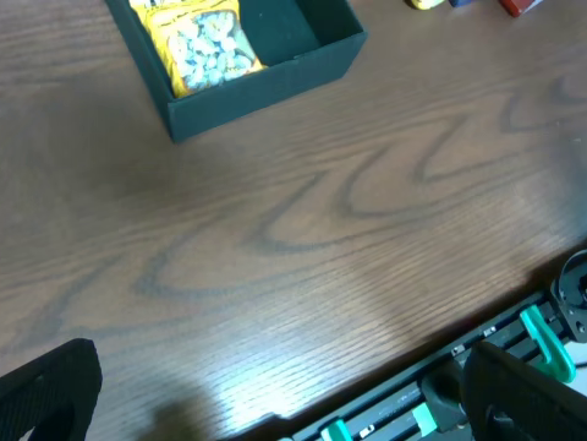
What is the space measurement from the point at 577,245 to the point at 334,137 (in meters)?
0.314

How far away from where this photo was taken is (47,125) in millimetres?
371

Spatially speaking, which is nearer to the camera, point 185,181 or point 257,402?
point 257,402

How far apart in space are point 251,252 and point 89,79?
238 mm

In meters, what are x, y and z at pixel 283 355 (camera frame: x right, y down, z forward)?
(-0.010, 0.128, 0.375)

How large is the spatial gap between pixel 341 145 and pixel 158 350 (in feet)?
0.907

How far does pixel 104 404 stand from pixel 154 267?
12.4 centimetres

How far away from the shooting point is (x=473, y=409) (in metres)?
0.092

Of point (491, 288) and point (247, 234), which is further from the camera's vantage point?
point (491, 288)

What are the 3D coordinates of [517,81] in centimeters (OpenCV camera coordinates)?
(28.1, -17.4, 50.5)

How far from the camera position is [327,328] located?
1.277 feet

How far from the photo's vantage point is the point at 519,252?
0.454 m

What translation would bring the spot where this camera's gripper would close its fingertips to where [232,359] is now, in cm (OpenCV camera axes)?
(-5.1, 9.4, 26.9)

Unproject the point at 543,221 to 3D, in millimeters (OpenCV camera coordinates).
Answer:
(290, 1, 470)

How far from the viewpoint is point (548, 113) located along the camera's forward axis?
0.505m

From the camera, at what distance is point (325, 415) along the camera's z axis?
1.172ft

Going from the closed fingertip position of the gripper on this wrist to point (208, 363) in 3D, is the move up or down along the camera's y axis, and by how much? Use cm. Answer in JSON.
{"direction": "down", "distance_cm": 9.6}

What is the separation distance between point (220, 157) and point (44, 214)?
0.172m

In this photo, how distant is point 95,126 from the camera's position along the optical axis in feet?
1.248

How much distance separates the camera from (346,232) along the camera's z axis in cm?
41.4

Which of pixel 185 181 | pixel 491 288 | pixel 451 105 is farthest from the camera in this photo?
pixel 451 105

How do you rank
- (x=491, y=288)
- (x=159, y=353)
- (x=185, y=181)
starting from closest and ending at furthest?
(x=159, y=353) → (x=185, y=181) → (x=491, y=288)

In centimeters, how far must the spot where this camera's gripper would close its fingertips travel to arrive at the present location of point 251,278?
29.1

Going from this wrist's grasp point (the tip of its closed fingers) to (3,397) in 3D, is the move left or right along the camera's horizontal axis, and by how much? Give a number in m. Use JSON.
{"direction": "left", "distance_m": 0.043}

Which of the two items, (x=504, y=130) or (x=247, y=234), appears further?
(x=504, y=130)

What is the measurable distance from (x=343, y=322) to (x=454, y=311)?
0.123 m

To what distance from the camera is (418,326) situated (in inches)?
16.14
